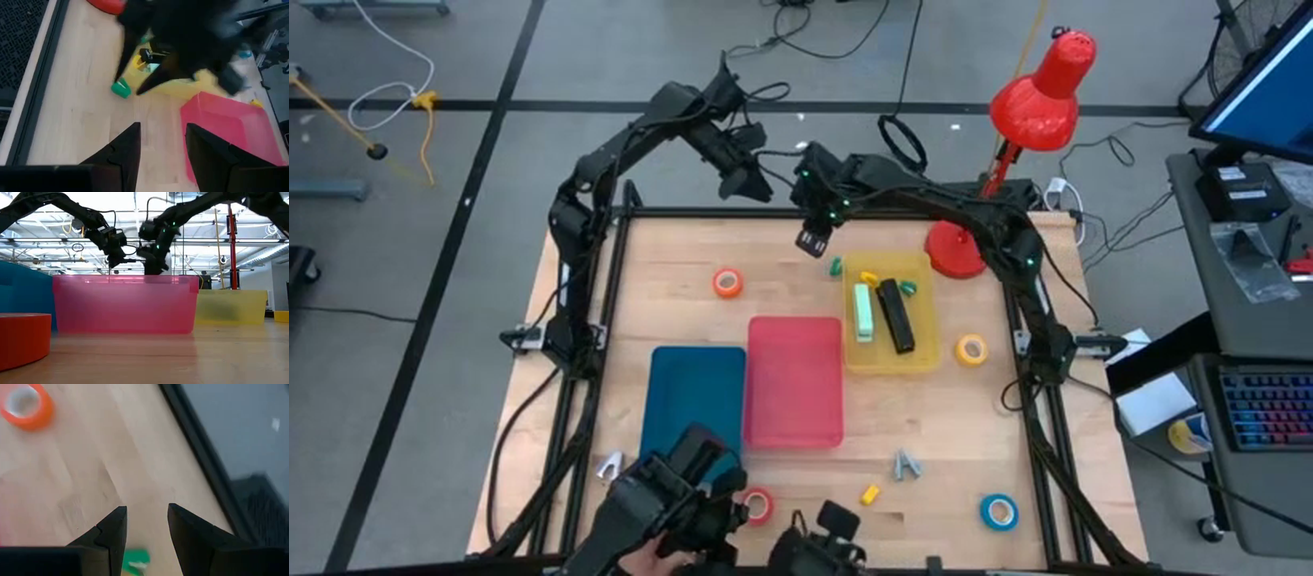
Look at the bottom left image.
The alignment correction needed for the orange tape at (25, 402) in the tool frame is 146 mm left and 73 mm up.
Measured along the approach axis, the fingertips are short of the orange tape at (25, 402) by 146 mm.
